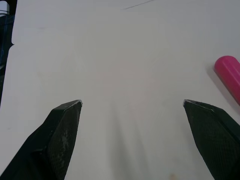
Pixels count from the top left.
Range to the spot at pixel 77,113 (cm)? Approximately 9 cm
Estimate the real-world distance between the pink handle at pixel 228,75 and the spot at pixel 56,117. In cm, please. Approximately 18 cm
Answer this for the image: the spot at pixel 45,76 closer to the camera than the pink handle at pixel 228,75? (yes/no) No
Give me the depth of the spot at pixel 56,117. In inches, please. Approximately 3 in
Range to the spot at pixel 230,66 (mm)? Approximately 164 mm
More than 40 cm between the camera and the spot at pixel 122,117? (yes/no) No
